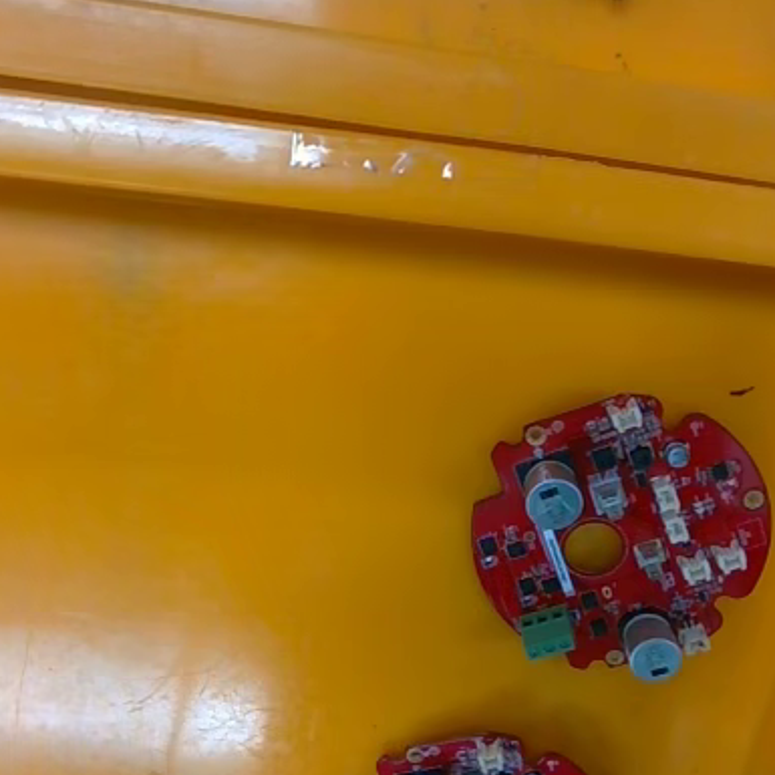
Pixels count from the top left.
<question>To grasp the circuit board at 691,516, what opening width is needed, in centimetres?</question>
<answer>9.1cm.</answer>
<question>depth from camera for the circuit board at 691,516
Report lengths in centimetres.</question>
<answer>24.0cm.</answer>
